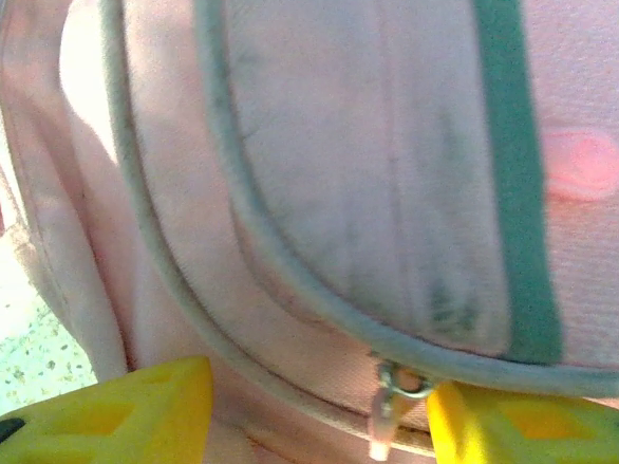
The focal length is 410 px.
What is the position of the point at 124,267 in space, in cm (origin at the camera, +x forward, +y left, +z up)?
(10.2, 4.6, -0.9)

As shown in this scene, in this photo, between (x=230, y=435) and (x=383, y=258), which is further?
(x=230, y=435)

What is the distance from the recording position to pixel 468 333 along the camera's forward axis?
7.3 cm

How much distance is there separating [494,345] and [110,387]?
2.74 inches

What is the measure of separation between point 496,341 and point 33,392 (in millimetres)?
201

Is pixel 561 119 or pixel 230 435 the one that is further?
pixel 230 435

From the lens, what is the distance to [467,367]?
6.9cm

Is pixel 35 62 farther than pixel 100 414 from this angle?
Yes

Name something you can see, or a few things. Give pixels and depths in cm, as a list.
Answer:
- grey piping (165, 251): 9.2 cm

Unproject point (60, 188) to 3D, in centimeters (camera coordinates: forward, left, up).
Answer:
(10.6, 6.5, 1.1)

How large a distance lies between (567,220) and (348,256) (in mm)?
39

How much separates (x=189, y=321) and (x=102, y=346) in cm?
2.8

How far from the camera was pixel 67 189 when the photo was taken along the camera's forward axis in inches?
4.19

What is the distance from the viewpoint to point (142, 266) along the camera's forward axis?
98 millimetres

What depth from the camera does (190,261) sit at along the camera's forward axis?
91mm

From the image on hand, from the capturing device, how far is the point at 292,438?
0.10 m

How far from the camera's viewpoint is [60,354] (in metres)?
0.19

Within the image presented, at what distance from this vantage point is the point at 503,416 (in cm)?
6.6
